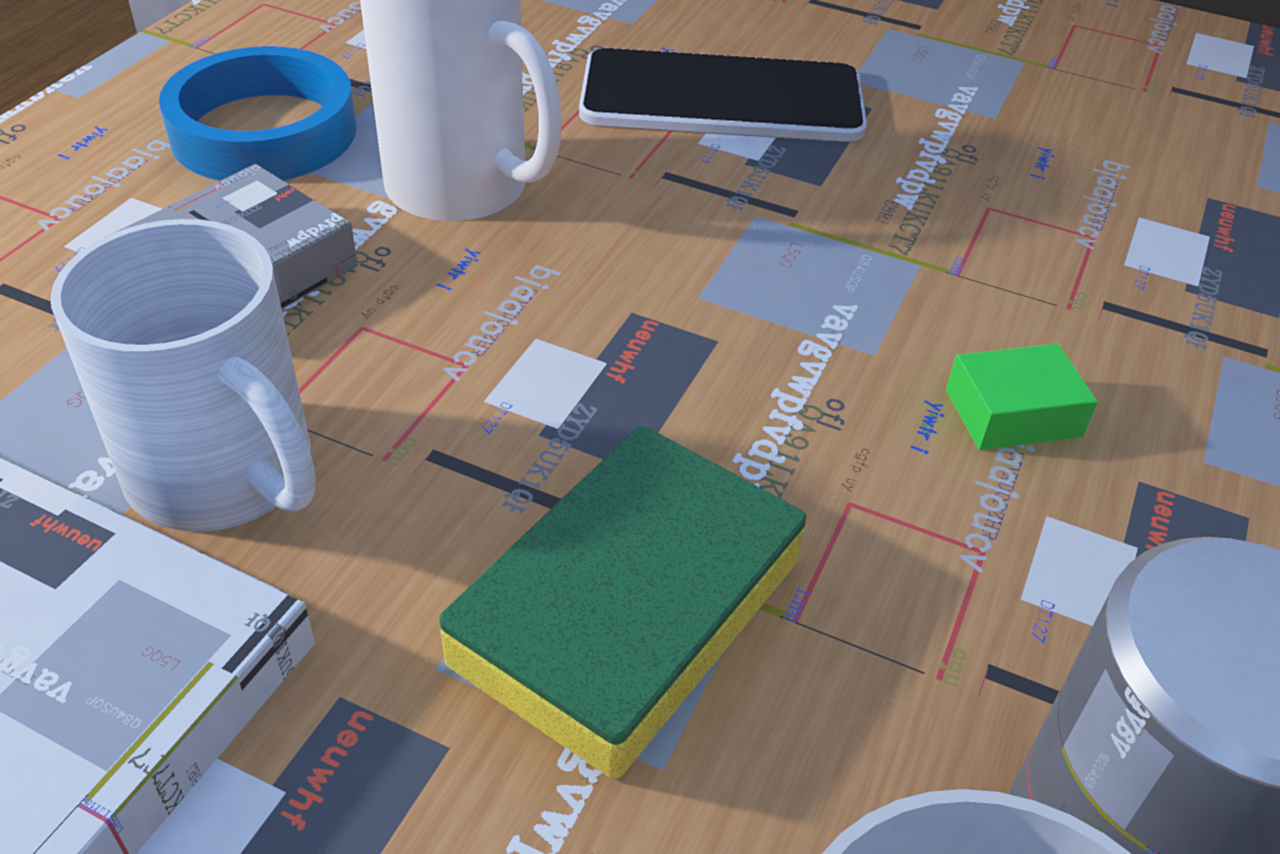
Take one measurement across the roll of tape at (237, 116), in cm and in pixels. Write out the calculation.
True size ≈ 9.1 cm
Edges: (165, 127), (352, 101)
Size in the image = √((352 - 165)² + (127 - 101)²) = 189 px
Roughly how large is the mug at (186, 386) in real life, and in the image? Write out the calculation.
True size ≈ 11.3 cm
Edges: (145, 223), (222, 528)
Size in the image = √((222 - 145)² + (528 - 223)²) = 315 px
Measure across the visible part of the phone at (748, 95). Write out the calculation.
True size ≈ 15.3 cm
Edges: (583, 85), (863, 103)
Size in the image = √((863 - 583)² + (103 - 85)²) = 281 px
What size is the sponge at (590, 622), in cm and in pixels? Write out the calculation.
True size ≈ 11.5 cm
Edges: (516, 713), (719, 466)
Size in the image = √((719 - 516)² + (713 - 466)²) = 320 px
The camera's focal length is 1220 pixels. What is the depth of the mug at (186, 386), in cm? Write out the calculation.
Distance = focal length · true size / size in the image = 1220 · 11.3 / 315 = 43.8 cm
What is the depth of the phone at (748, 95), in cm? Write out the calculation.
Distance = focal length · true size / size in the image = 1220 · 15.3 / 281 = 66.4 cm
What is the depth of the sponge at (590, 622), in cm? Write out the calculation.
Distance = focal length · true size / size in the image = 1220 · 11.5 / 320 = 43.8 cm
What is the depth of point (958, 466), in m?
0.488
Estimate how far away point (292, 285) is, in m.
0.537
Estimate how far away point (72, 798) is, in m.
0.347
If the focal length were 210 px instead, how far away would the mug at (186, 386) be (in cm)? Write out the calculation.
Distance = focal length · true size / size in the image = 210 · 11.3 / 315 = 7.5 cm
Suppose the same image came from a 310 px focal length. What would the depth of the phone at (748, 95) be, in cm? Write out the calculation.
Distance = focal length · true size / size in the image = 310 · 15.3 / 281 = 16.9 cm
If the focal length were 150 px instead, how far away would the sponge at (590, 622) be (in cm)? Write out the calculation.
Distance = focal length · true size / size in the image = 150 · 11.5 / 320 = 5.4 cm
